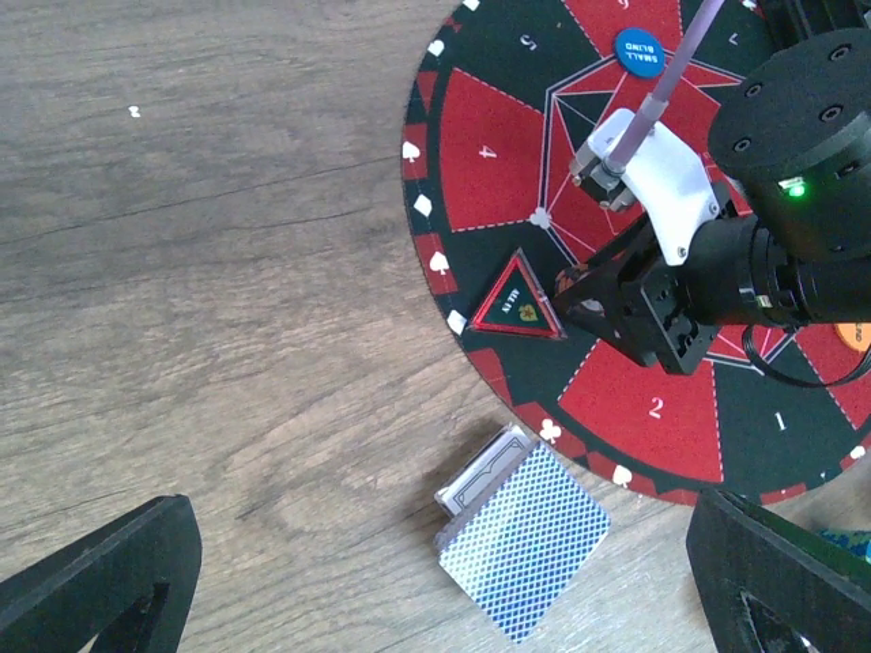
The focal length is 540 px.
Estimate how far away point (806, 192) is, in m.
0.178
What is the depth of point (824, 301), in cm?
22.5
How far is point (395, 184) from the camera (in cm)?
36.6
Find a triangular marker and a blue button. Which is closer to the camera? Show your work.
Triangular marker: pixel (519, 309), depth ≈ 36.1 cm
Blue button: pixel (640, 51), depth ≈ 45.6 cm
Depths: 36.1 < 45.6
Closer to the camera: triangular marker
